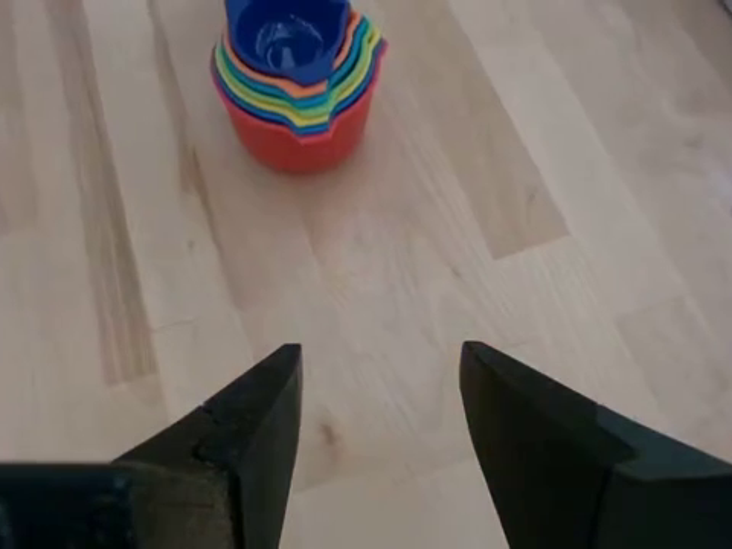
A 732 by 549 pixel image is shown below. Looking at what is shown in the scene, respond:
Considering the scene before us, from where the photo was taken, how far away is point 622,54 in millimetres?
329

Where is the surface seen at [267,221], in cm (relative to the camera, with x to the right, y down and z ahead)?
(-5.6, -2.9, 27.3)

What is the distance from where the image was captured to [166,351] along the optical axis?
9.65 inches

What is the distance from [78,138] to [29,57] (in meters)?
0.07

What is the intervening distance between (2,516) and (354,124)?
0.785ft

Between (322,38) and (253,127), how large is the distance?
55 mm

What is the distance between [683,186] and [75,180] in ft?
1.16

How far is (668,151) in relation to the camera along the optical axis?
30.6 cm

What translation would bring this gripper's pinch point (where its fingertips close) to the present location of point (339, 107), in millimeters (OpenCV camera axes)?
(-16, -98, 123)

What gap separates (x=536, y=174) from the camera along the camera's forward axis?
294 millimetres

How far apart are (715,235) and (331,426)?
23.9 cm

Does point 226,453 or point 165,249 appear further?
point 165,249

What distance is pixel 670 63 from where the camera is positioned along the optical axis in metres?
0.33

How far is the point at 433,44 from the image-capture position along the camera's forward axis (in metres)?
0.32

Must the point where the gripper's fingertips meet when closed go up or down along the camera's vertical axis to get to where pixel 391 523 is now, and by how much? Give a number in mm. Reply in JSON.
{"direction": "down", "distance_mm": 96}

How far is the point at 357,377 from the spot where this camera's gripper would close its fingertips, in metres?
0.14

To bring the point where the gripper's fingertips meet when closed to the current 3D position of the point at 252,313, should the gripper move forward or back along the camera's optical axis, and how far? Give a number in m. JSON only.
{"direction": "forward", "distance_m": 0.146}

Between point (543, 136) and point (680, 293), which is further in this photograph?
point (543, 136)

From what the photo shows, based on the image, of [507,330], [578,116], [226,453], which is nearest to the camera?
[226,453]

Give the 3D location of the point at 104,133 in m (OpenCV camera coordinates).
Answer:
(-0.157, -0.085, 0.284)

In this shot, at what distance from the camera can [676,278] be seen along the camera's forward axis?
279 millimetres

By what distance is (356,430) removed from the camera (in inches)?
9.45

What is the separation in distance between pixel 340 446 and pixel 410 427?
0.04 m

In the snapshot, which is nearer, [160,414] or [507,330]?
[160,414]

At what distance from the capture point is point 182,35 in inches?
12.23

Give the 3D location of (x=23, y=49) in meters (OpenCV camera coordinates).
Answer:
(-0.220, -0.145, 0.299)

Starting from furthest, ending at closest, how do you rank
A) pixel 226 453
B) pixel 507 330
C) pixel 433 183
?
pixel 433 183, pixel 507 330, pixel 226 453
